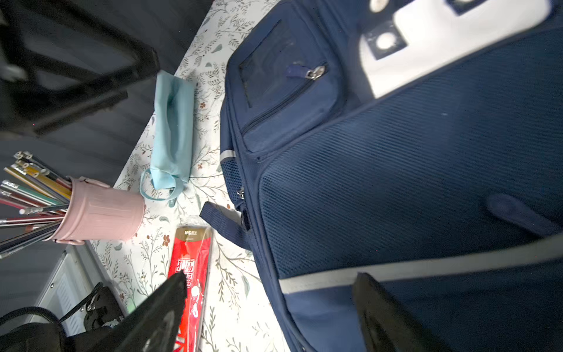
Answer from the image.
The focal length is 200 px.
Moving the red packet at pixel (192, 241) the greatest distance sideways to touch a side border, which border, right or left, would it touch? right
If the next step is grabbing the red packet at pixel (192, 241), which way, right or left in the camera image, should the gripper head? left
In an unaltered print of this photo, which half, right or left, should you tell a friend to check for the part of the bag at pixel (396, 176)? right
